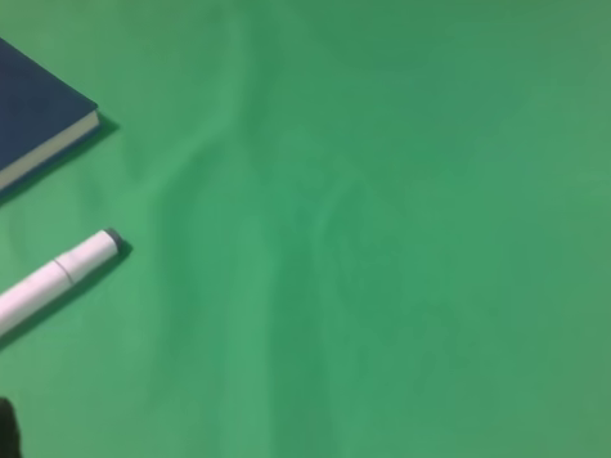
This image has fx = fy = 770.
The estimated depth of the spot at pixel (x=149, y=425) from the camera is 38 centimetres.
The spot at pixel (x=37, y=180) and the spot at pixel (x=320, y=35) differ in depth, and the closer of them is the spot at pixel (x=37, y=180).
The distance between the camera and the spot at pixel (x=130, y=435) comes out to 37 centimetres.
From the viewpoint of this photo, the spot at pixel (x=17, y=90) is 51 centimetres away.
